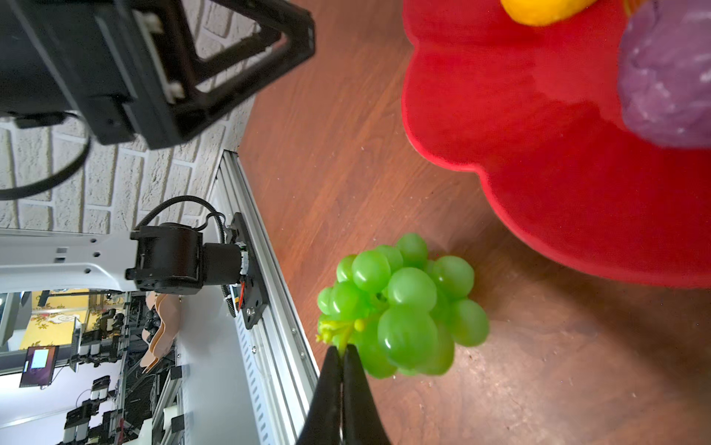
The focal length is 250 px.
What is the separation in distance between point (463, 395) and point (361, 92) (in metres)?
0.260

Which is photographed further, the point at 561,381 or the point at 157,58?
the point at 561,381

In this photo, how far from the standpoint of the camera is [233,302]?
0.450 meters

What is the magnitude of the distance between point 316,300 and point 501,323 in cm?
18.5

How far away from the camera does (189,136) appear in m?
0.120

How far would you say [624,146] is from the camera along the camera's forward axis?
0.372 ft

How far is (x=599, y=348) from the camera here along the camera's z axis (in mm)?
117

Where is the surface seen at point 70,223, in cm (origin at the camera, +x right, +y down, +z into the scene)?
(-61.3, 1.4, 56.5)

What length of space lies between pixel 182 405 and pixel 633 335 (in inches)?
33.09

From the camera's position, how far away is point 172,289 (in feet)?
1.140

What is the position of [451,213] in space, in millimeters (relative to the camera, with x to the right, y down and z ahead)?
(78, -2, 178)

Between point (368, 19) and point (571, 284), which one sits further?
point (368, 19)

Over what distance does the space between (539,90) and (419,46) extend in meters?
0.074

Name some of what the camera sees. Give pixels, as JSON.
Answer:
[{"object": "lit screen", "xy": [38, 362]}]

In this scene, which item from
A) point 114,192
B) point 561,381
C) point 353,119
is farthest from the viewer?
point 114,192

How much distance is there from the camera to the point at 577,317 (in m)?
0.124

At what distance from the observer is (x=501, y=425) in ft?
0.464

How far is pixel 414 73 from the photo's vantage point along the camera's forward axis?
15.4 cm
